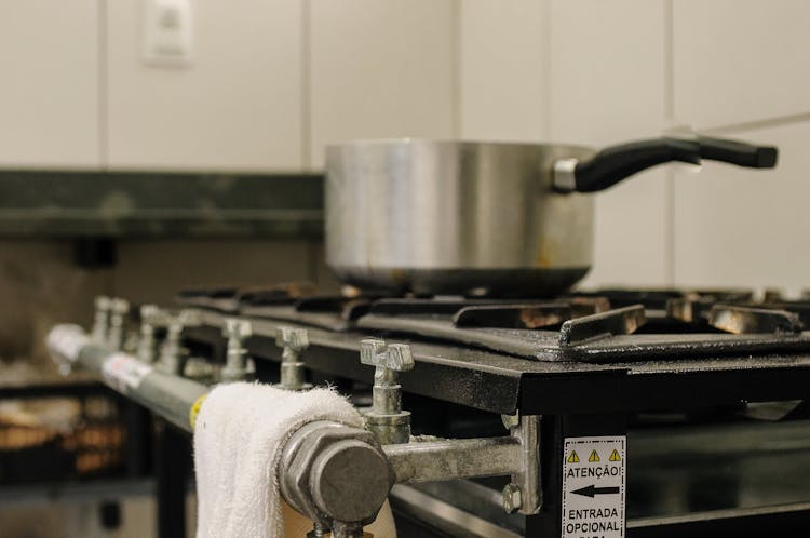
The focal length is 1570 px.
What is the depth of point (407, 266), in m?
1.266
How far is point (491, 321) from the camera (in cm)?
108.9
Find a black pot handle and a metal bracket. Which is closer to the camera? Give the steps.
Black pot handle: at (653, 156), depth ~ 121.7 cm
Metal bracket: at (529, 467), depth ~ 92.4 cm
Comparison: 92.4 < 121.7
Closer to the camera: metal bracket
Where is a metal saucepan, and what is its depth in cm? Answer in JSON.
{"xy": [482, 209], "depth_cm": 124.9}
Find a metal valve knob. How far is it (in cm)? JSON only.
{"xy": [387, 390], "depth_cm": 95.2}
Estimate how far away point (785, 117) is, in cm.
159.7
